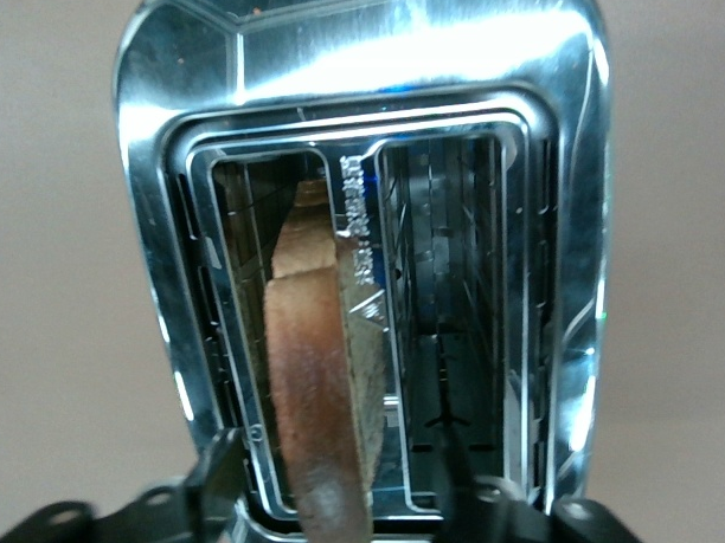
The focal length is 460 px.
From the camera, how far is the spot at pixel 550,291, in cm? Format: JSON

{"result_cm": 14.5}

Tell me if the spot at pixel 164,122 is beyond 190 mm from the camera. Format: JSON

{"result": false}

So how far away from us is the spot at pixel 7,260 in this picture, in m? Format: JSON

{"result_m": 0.369}

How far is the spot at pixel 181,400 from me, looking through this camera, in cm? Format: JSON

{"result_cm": 17.1}

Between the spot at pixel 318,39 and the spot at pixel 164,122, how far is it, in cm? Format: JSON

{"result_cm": 5.2}

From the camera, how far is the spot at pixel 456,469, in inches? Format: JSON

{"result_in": 5.0}

